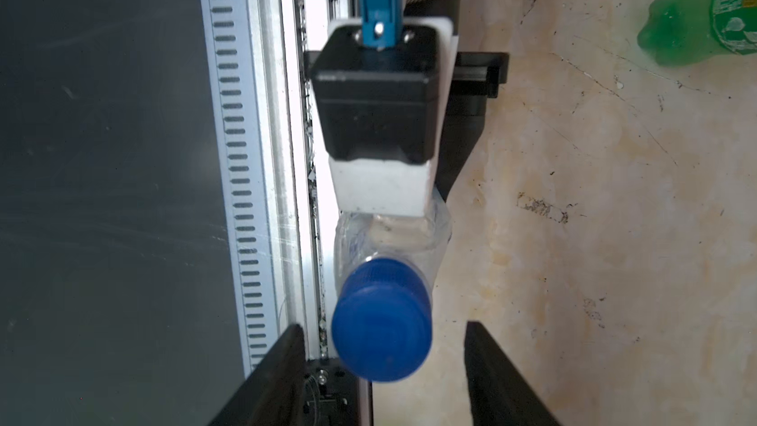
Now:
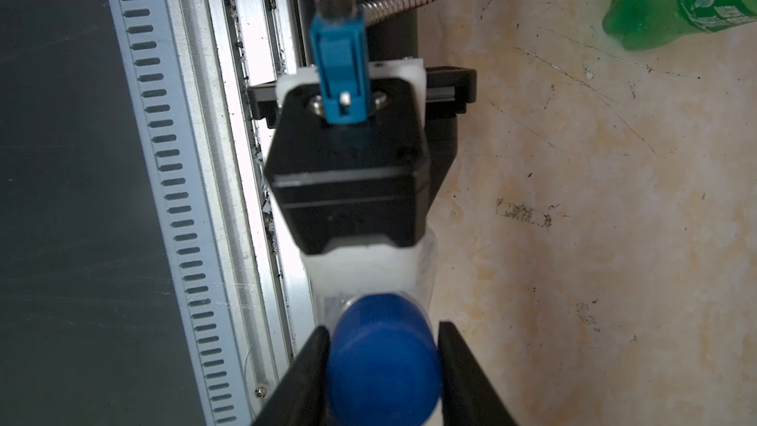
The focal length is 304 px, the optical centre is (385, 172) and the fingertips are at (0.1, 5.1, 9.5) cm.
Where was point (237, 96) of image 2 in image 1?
[297, 75]
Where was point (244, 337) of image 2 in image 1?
[281, 286]
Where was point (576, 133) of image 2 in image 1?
[601, 138]
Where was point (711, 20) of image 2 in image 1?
[740, 43]
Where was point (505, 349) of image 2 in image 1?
[511, 331]
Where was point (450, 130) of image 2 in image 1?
[477, 107]
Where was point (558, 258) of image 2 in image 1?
[571, 253]
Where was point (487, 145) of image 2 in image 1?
[514, 141]
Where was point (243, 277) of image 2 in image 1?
[286, 234]
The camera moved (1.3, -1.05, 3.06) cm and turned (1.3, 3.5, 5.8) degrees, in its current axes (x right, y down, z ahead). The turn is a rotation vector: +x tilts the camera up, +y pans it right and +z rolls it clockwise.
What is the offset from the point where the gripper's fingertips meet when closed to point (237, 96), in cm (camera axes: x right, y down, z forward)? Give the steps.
Same point in image 1: (297, 75)
Lens distortion: small
With the camera's turn undone = (297, 75) rotated by (-1.3, -3.5, -5.8) degrees = (268, 91)
Disparity in x = 268 - 237 = 31 px
Pixels from centre = 268 - 385 = -117 px
Depth = (focal length * move right - pixels from centre * move ahead) / disparity = (304 * 1.3 - (-117) * 3.06) / 31 = (395.2 - (-358.02)) / 31 = 753.22 / 31 = 24.3 cm
Right of the camera: about -11.8 cm
Down from the camera: about -5.7 cm
Offset = (right, down, depth) - fingertips = (-11.8, -5.7, 24.3) - (0.1, 5.1, 9.5) = (-11.9, -10.8, 14.8) cm
Between the fingers? no
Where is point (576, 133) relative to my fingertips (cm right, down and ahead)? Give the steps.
Same point in image 1: (601, 138)
Lens distortion: small
With the camera's turn undone = (601, 138) rotated by (-1.3, -3.5, -5.8) degrees = (570, 126)
Disparity in y = 126 - 133 = -7 px, too small to triangulate
Depth: about 27.7 cm
Right of the camera: about 17.4 cm
Down from the camera: about -3.4 cm
Offset = (right, down, depth) - fingertips = (17.4, -3.4, 27.7) - (0.1, 5.1, 9.5) = (17.3, -8.5, 18.2) cm
Between the fingers? no
